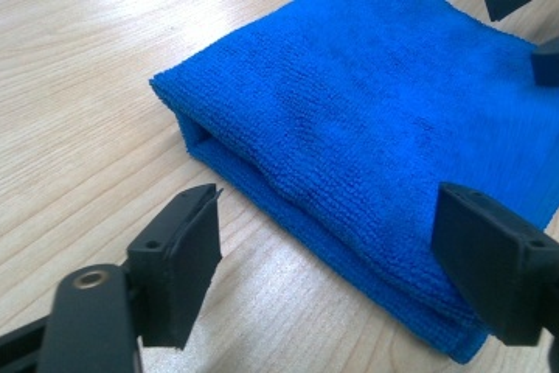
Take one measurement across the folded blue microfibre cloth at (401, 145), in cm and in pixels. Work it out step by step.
Real span ≈ 12.7 cm
Opposite edges: (218, 41), (544, 226)
Span in pixels = √((544 − 218)² + (226 − 41)²) = 375 px
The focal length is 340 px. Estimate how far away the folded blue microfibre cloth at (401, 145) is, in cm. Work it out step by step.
Depth = focal length × real span / span in pixels = 340 × 12.7 / 375 = 11.5 cm
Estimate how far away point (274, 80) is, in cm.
11.5
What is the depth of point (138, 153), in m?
0.144
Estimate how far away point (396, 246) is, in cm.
9.3
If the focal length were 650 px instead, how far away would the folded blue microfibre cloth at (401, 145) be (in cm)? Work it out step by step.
Depth = focal length × real span / span in pixels = 650 × 12.7 / 375 = 22.0 cm
